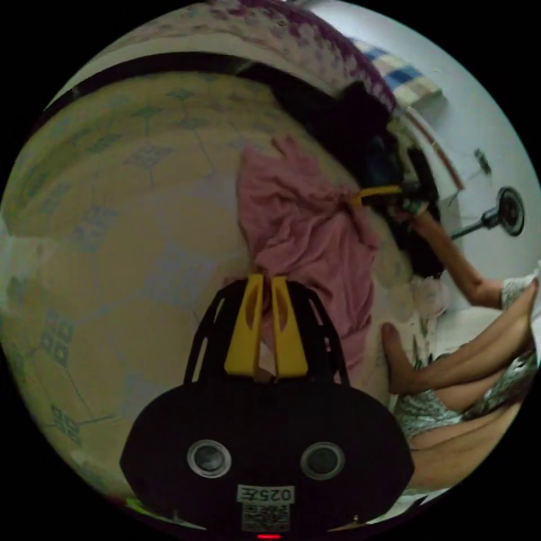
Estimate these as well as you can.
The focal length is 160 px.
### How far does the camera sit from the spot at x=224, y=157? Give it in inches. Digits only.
9.1

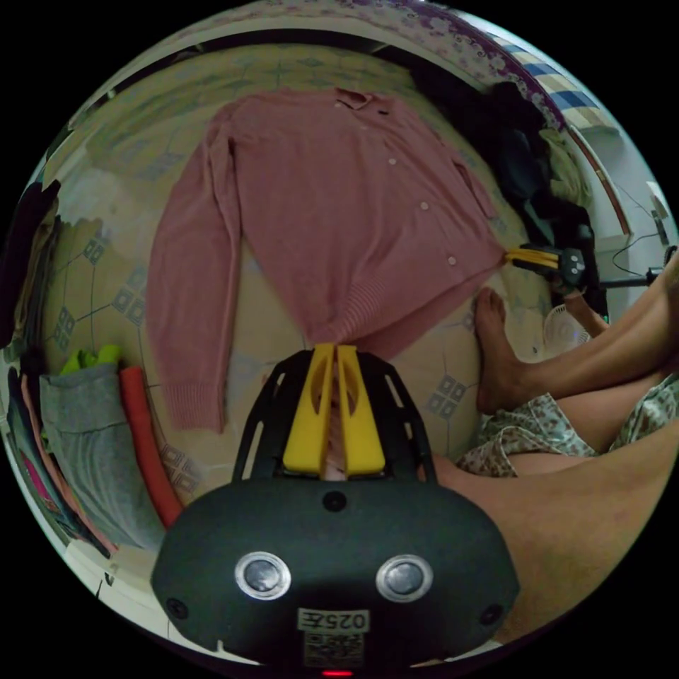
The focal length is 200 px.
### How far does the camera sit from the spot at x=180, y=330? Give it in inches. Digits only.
7.7

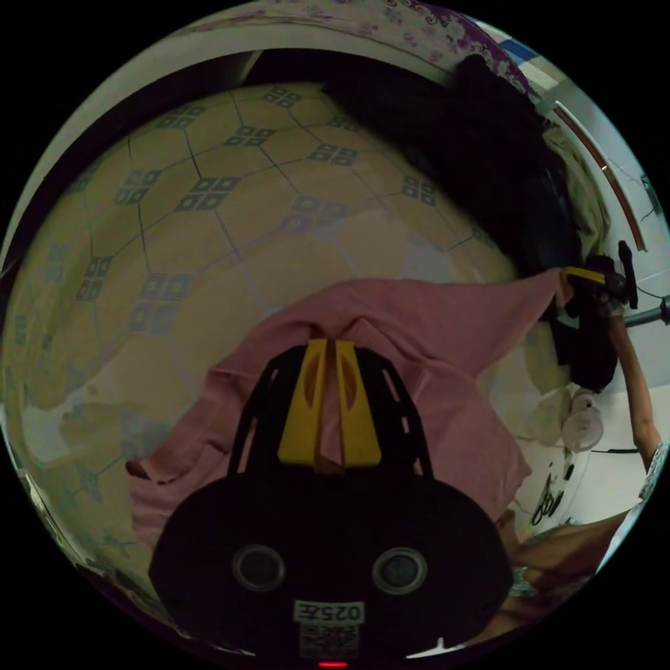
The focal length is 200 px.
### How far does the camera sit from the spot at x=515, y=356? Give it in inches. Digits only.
8.6

